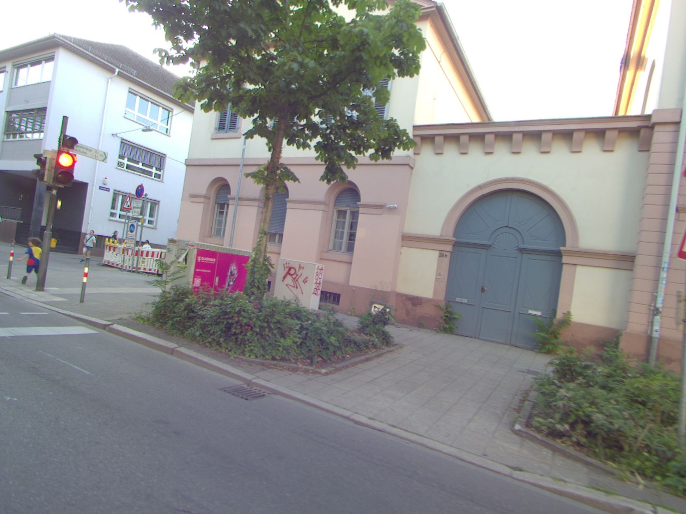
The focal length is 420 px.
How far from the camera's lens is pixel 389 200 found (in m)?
12.3

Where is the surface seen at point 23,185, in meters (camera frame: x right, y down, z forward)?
(-19.88, -4.31, 25.62)

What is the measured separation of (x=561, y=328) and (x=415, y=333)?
3.39m

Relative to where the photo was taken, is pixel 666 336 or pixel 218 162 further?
pixel 218 162

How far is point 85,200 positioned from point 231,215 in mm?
14033

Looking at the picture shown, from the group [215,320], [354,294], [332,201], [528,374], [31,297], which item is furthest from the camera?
[332,201]

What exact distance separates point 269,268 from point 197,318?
1475mm

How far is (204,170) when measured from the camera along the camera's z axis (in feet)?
52.7

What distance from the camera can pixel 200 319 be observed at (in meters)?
6.90

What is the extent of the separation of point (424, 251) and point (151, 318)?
7405mm

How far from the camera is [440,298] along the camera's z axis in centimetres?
1175

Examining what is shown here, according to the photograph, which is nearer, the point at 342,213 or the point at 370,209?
the point at 370,209

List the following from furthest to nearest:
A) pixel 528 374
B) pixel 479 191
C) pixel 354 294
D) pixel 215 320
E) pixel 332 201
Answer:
1. pixel 332 201
2. pixel 354 294
3. pixel 479 191
4. pixel 528 374
5. pixel 215 320

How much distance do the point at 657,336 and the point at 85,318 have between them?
11210mm

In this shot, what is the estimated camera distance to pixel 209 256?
862 centimetres

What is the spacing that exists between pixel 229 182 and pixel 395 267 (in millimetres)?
7119

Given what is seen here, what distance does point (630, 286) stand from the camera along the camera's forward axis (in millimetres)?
9797

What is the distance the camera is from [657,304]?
9.19 metres

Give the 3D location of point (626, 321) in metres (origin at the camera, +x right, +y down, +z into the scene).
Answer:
(6.35, 1.40, 9.76)

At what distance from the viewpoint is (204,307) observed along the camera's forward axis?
6850 mm

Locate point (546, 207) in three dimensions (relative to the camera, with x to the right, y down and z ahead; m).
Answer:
(5.13, -1.21, 10.95)

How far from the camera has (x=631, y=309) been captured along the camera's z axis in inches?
370

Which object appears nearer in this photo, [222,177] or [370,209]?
[370,209]
